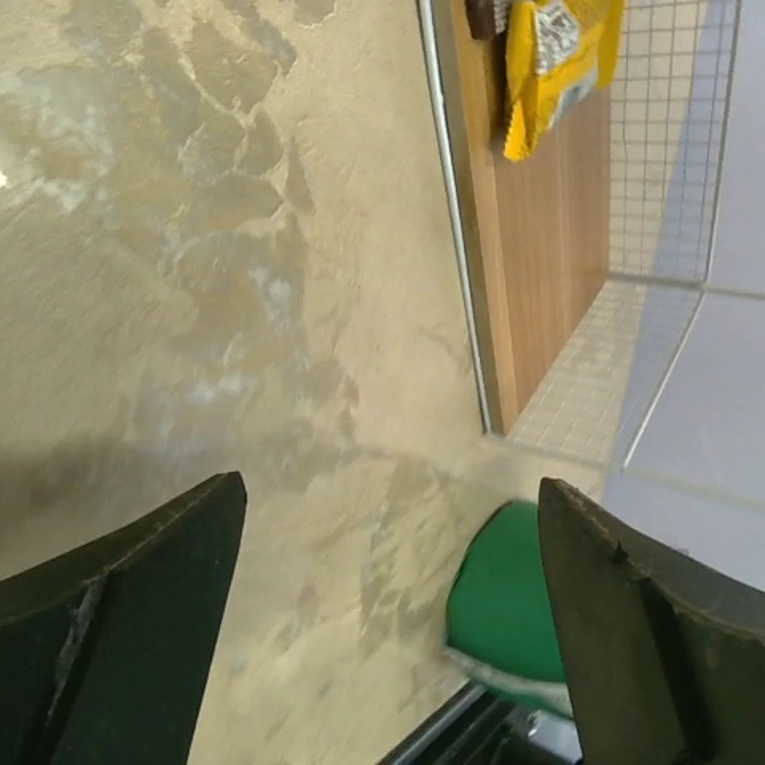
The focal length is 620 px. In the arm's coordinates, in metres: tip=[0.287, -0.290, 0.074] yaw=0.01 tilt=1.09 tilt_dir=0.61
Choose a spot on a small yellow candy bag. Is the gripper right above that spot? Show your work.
Small yellow candy bag: pixel (563, 40)
Going straight down, the gripper lands at: (196, 430)
Offset right in the picture ≈ 0.165 m
Offset up in the picture ≈ 0.127 m
Picture right, in the arm's axes = (cos(yaw), sin(yaw)) = (cos(0.01), sin(0.01)) = (1.000, 0.010)
Picture up, in the arm's axes = (-sin(yaw), cos(yaw)) = (-0.010, 1.000)
Move = offset right × picture right + offset up × picture up = 0.165 × (1.000, 0.010) + 0.127 × (-0.010, 1.000) = (0.164, 0.129) m
Goal = tip + move = (0.287, -0.290) + (0.164, 0.129) = (0.451, -0.161) m
Distance to move = √(0.164² + 0.129²) = 0.209 m
Lined up (within 0.02 m)? 0.209 ≥ 0.02, so no
